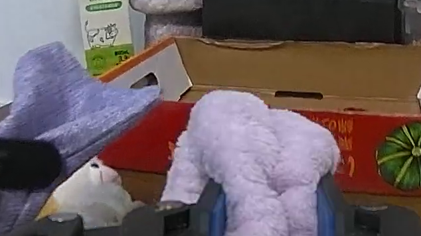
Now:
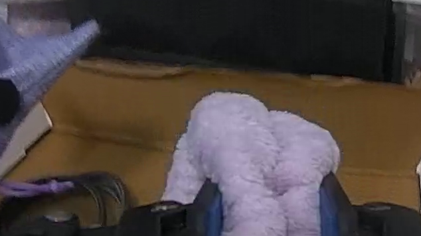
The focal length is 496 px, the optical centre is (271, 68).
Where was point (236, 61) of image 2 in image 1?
[311, 40]
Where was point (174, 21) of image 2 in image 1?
[273, 18]
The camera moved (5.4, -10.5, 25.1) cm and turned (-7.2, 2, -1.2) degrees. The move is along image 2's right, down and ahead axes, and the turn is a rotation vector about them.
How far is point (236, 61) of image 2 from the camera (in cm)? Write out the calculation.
Same point in image 1: (311, 40)
Lens distortion: small
Without the rotation = (311, 40) rotated by (7.2, -2, 1.2) degrees = (295, -22)
Shift in y = -22 - 61 = -83 px
Pixels from centre = -22 - 68 = -90 px
Depth = (focal length · move down - pixels from centre · move ahead) / shift = (496 · (-10.5) - (-90) · 25.1) / (-83) = (-5208 - (-2259)) / (-83) = -2949 / (-83) = 35.5 cm
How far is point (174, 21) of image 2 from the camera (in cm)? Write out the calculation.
Same point in image 1: (273, 18)
Lens distortion: small
Without the rotation = (273, 18) rotated by (7.2, -2, 1.2) degrees = (257, -46)
Shift in x = 257 - 174 = 83 px
Pixels from centre = 257 - 271 = -14 px
Depth = (focal length · move right - pixels from centre · move ahead) / shift = (496 · 5.4 - (-14) · 25.1) / 83 = (2678.4 - (-351.4)) / 83 = 3029.8 / 83 = 36.5 cm
